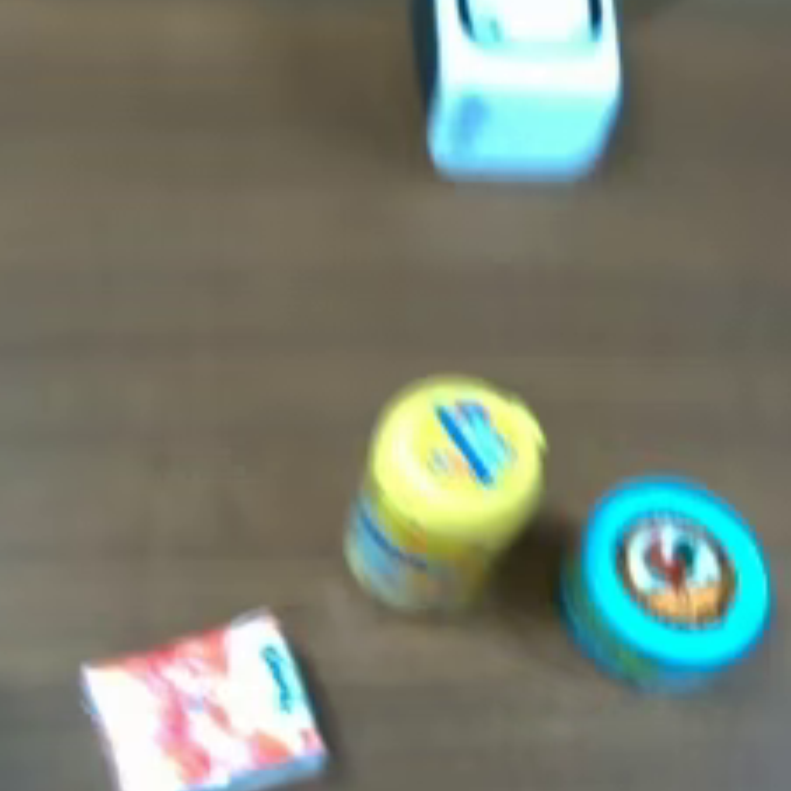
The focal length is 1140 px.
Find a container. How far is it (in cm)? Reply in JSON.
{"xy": [666, 582], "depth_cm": 42.8}
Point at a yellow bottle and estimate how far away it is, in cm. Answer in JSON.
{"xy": [456, 481], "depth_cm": 37.3}
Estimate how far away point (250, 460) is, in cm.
47.6
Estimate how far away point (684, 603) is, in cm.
42.4
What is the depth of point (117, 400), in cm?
48.5
